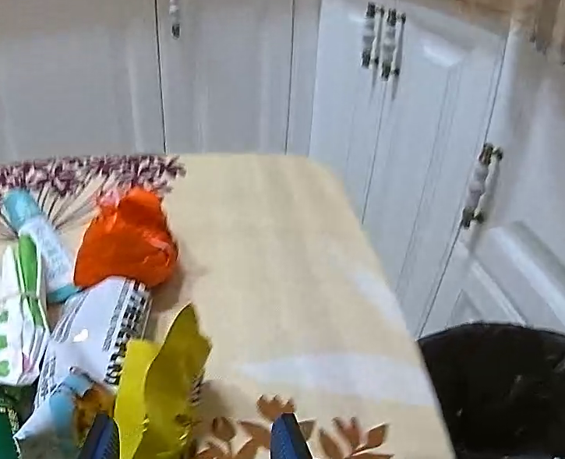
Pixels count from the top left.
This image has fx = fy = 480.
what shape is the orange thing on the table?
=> It's a roughly rounded, crumpled lump.
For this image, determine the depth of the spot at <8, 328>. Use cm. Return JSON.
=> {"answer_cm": 14.5}
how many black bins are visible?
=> There is one black bin.
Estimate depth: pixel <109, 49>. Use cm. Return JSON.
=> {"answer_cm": 91.9}
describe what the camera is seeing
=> A cream table with a floral print has crumpled wrappers and packets piled on its left side, with white cabinets behind it and a black bin at the lower right.
